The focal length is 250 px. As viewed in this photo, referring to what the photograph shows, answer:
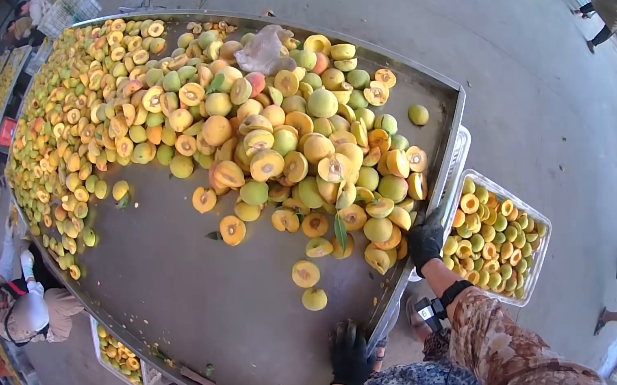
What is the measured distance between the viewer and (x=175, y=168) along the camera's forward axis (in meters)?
0.56

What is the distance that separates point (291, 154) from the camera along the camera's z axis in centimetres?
47.7

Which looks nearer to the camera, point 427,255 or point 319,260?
point 427,255

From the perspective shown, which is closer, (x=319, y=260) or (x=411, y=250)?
(x=411, y=250)

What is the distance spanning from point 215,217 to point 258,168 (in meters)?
0.21

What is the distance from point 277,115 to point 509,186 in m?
1.19

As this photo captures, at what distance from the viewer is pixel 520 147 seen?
101.3 cm

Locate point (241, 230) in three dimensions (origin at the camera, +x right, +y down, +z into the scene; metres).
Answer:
(-0.152, 0.087, 0.548)

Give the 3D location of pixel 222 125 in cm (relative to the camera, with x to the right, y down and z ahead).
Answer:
(-17.5, -13.6, 47.3)

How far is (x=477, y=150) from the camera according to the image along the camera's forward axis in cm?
97.1

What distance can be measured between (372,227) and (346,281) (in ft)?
0.52

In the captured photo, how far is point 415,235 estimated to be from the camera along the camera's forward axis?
48.6cm

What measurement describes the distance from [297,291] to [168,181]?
0.44 metres

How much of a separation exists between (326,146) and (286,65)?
221 millimetres

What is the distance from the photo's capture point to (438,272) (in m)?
0.40

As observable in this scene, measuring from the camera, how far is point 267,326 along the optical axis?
1.811 ft

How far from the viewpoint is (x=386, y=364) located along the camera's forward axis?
2.882ft

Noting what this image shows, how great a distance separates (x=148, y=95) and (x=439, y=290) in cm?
74.9

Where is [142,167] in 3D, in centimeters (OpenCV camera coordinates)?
(-48.8, -7.5, 61.4)

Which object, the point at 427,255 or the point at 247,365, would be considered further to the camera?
the point at 247,365

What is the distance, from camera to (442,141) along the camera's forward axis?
0.57m
